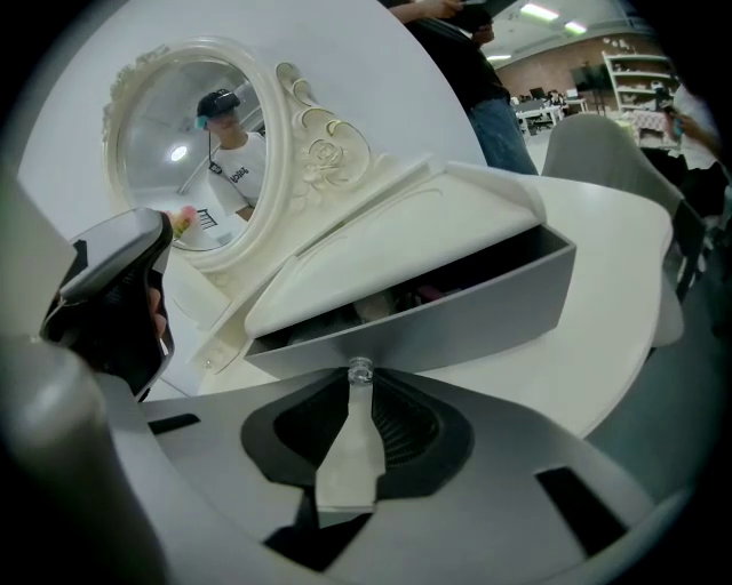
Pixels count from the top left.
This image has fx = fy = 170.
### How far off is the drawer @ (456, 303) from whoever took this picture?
Approx. 8.7 cm.

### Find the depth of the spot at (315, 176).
Approx. 30.4 cm.

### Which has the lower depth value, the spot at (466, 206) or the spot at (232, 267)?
The spot at (466, 206).

